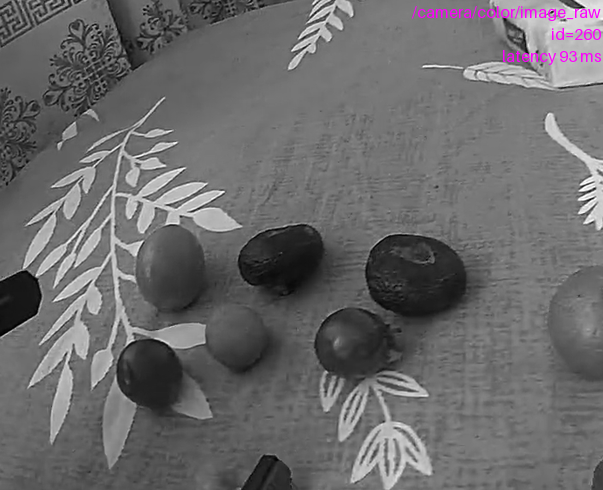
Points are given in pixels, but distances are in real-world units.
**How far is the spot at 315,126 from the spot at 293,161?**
About 0.042 metres

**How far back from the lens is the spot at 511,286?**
About 0.205 metres

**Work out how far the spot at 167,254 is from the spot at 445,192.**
About 0.143 metres

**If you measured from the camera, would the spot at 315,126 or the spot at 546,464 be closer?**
The spot at 546,464

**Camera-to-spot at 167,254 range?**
About 0.249 metres

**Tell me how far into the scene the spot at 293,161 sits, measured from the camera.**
About 0.334 metres

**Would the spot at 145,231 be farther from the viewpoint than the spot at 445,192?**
Yes

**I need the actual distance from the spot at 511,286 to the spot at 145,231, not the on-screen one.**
About 0.228 metres

